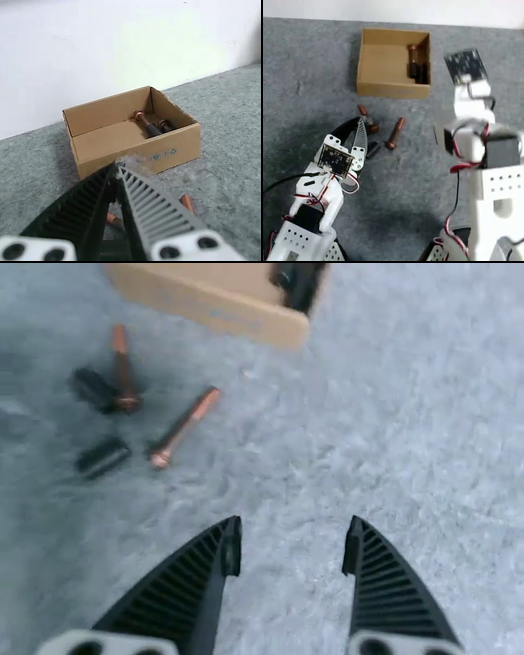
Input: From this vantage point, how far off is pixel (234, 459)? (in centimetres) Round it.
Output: 28 cm
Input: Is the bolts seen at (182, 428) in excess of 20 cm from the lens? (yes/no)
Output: Yes
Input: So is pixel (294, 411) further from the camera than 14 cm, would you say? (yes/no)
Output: Yes
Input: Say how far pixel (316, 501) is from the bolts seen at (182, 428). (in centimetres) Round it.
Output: 12 cm
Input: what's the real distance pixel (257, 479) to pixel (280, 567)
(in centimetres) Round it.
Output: 7 cm
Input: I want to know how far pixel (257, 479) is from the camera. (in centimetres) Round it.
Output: 28 cm
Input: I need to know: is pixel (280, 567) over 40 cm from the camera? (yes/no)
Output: No
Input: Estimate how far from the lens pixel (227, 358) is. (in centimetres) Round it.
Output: 30 cm
